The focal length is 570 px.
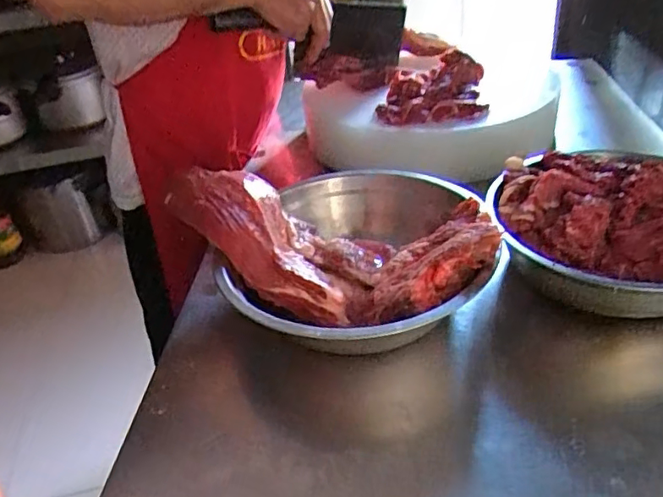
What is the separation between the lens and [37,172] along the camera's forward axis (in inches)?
89.07

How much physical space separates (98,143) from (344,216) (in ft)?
5.883

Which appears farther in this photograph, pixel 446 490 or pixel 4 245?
pixel 4 245

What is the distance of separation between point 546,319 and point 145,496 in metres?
0.385

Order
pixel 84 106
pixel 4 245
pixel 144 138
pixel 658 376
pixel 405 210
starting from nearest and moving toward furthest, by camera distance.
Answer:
pixel 658 376, pixel 405 210, pixel 144 138, pixel 84 106, pixel 4 245

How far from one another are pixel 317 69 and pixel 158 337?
0.514 metres

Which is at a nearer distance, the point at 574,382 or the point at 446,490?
the point at 446,490

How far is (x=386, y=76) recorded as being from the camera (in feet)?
2.504

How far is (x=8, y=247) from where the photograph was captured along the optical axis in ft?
7.789

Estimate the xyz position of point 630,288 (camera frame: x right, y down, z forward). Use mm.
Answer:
(242, 33, 459)

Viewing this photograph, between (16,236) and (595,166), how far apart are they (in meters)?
2.385

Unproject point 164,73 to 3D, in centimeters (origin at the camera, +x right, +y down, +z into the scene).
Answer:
(-21.9, -22.9, 74.2)

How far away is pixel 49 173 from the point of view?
2.231 m

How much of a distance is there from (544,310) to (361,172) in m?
0.249

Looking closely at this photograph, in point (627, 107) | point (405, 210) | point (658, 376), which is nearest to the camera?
point (658, 376)

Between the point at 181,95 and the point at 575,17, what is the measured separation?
77.3cm

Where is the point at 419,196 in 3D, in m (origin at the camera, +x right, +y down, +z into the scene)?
(0.099, -0.058, 0.632)

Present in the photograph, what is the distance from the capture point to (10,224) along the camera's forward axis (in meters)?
2.346

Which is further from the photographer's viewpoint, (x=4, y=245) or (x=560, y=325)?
(x=4, y=245)

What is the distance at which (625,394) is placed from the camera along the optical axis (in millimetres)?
523

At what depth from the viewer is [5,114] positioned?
6.505 feet

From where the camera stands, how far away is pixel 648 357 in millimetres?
518

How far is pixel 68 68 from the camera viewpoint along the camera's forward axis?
2043 millimetres
